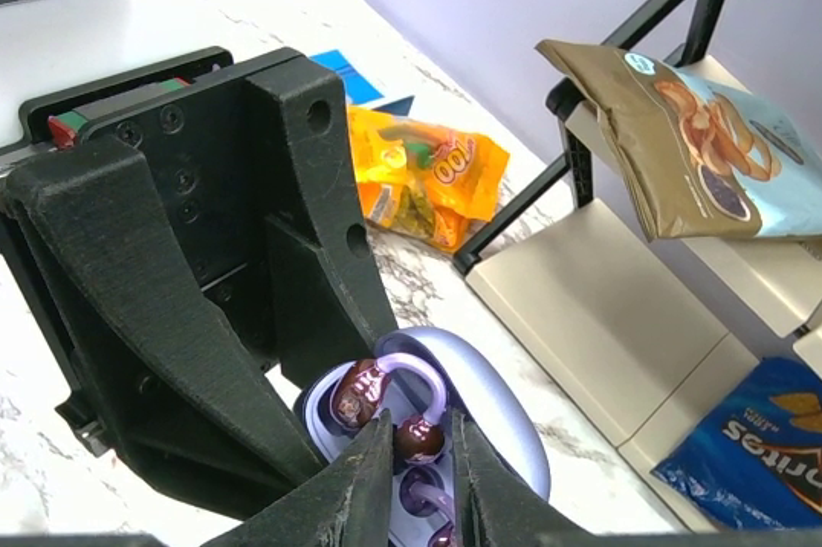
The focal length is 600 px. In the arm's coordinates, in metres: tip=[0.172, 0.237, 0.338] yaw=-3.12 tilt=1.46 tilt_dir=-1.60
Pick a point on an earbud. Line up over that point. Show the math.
Earbud: at (359, 393)
Spot straight below the gripper: (419, 430)
Offset right in the image ≈ -0.016 m
Offset up in the image ≈ 0.007 m
Image right, in the arm's axes = (cos(yaw), sin(yaw)) = (cos(-3.12), sin(-3.12)) = (-1.000, -0.022)
Image up, in the arm's axes = (-sin(yaw), cos(yaw)) = (0.022, -1.000)
Move = offset right · image right + offset up · image up = -0.016 · (-1.000, -0.022) + 0.007 · (0.022, -1.000) = (0.016, -0.007) m
New position = tip + move = (0.172, 0.237) + (0.016, -0.007) = (0.188, 0.230) m
Length of the move = √(0.016² + (-0.007)²) = 0.017 m
Lined up already (within 0.02 m)? 0.017 < 0.02, so yes
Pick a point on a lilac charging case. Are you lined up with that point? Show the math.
Lilac charging case: at (478, 393)
Spot straight below the gripper: (419, 430)
Offset right in the image ≈ 0.011 m
Offset up in the image ≈ 0.006 m
Image right, in the arm's axes = (cos(yaw), sin(yaw)) = (cos(-3.12), sin(-3.12)) = (-1.000, -0.022)
Image up, in the arm's axes = (-sin(yaw), cos(yaw)) = (0.022, -1.000)
Move = offset right · image right + offset up · image up = 0.011 · (-1.000, -0.022) + 0.006 · (0.022, -1.000) = (-0.011, -0.006) m
New position = tip + move = (0.172, 0.237) + (-0.011, -0.006) = (0.161, 0.231) m
Length of the move = √((-0.011)² + (-0.006)²) = 0.013 m
Lined up (within 0.02 m)? 0.013 < 0.02, so yes
